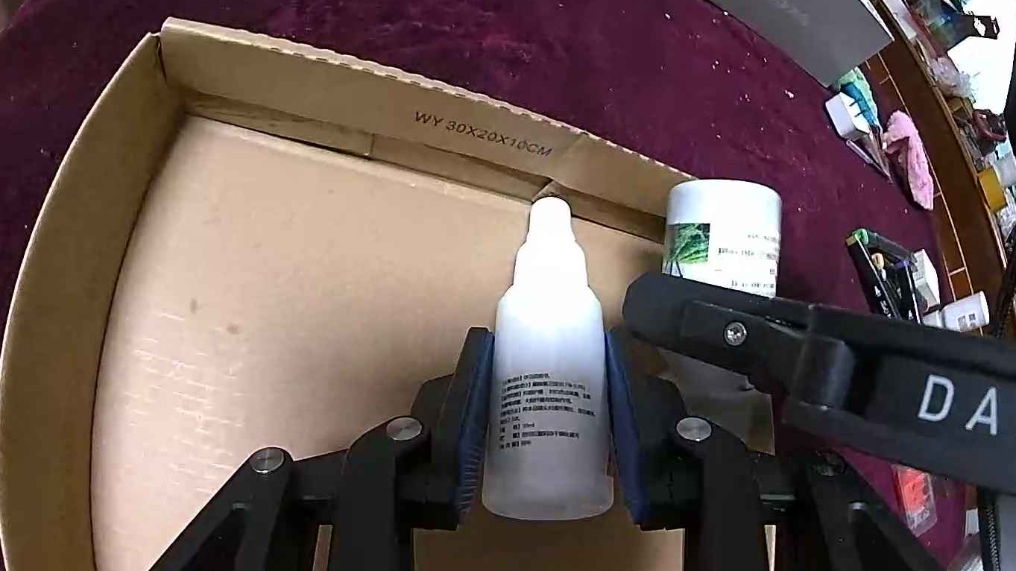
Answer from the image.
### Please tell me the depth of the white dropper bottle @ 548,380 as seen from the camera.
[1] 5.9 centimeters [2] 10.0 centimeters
2

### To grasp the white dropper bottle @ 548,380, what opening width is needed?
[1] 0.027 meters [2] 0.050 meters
1

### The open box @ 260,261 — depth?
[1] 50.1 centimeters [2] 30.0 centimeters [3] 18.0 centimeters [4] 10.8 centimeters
4

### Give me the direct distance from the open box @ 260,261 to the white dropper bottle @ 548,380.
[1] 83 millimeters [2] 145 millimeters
1

